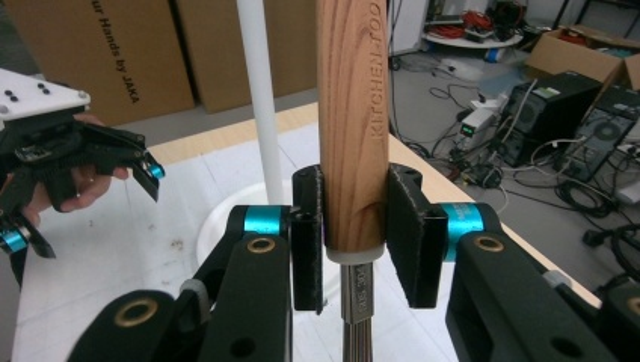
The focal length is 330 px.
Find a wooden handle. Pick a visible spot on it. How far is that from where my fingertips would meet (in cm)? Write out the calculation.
Where the fingertips would meet: at (345, 199), depth ≈ 11.2 cm
Wooden handle: at (352, 18), depth ≈ 9.2 cm
Ahead = object depth - fingertip depth = 9.2 - 11.2 = -2.0 cm
Right of the fingertips ≈ 0.0 cm
Down from the fingertips ≈ -5.2 cm
Total distance = sqrt(ahead^2 + right^2 + down^2) = sqrt((-2.0)^2 + 0.0^2 + (-5.2)^2) = 5.6 cm
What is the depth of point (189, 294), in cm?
6.2
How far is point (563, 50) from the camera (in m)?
2.02
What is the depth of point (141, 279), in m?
0.38
